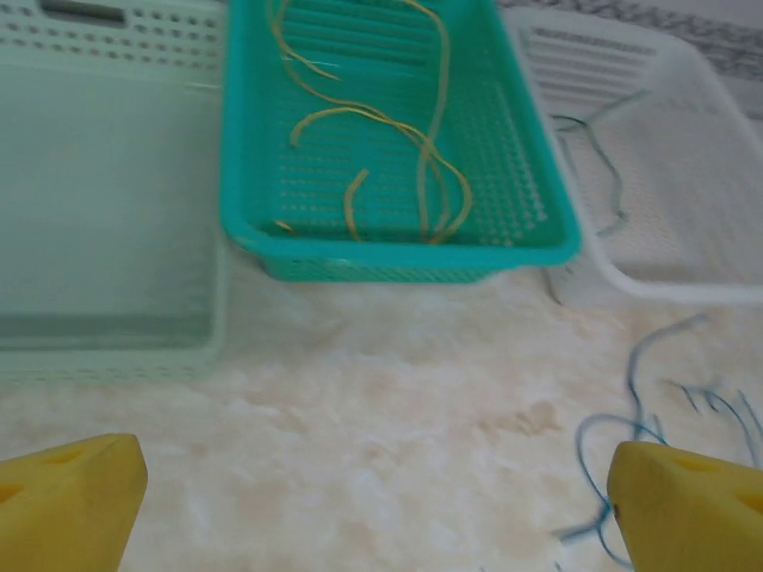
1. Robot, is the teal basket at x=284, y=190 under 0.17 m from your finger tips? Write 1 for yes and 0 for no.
0
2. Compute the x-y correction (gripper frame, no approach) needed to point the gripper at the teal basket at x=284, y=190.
left 0.085 m and down 0.034 m
